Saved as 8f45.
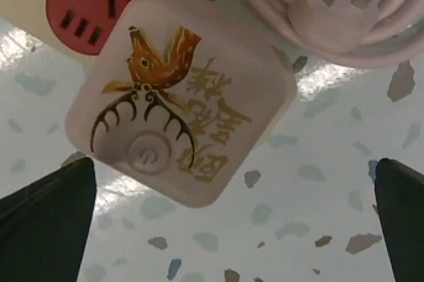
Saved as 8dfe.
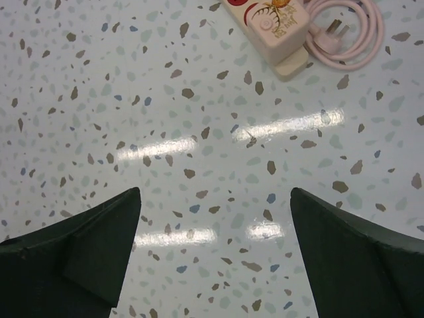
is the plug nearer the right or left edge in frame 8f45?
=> right
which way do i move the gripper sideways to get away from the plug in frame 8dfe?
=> left
